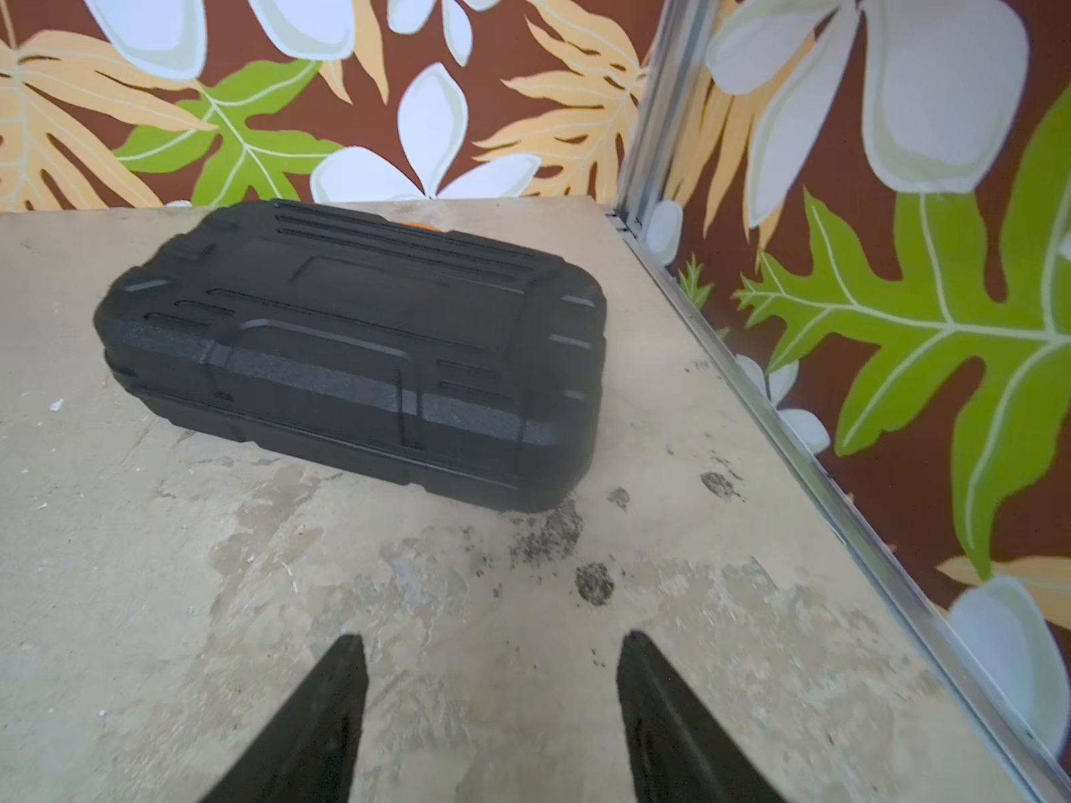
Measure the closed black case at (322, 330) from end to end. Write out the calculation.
Real size ~ 24.1 cm
Edge pixels: (116, 279), (600, 401)
Apparent size = sqrt((600 - 116)**2 + (401 - 279)**2) = 499 px
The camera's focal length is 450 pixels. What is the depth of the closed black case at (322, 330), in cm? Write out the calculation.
Distance from the camera = focal length * real size / apparent size = 450 * 24.1 / 499 = 21.7 cm
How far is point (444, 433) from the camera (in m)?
0.191
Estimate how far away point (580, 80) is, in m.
0.425
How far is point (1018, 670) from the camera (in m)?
0.228
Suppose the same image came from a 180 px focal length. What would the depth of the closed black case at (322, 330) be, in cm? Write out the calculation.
Distance from the camera = focal length * real size / apparent size = 180 * 24.1 / 499 = 8.7 cm
